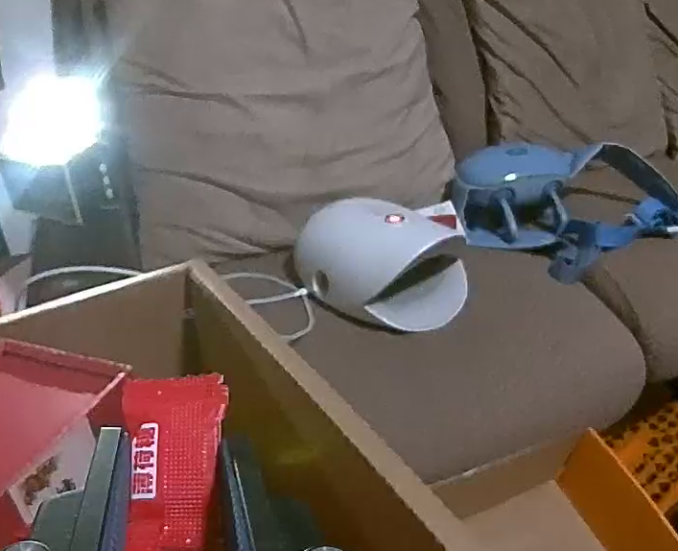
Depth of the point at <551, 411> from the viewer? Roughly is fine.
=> 61 cm
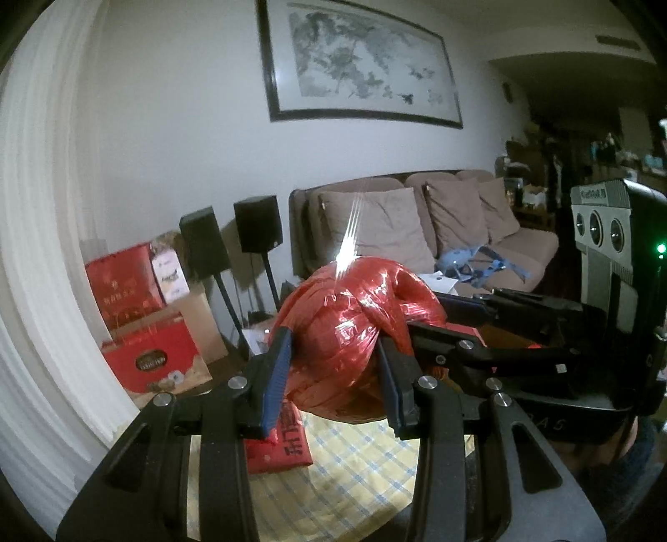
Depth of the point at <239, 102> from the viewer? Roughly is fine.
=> 98 cm
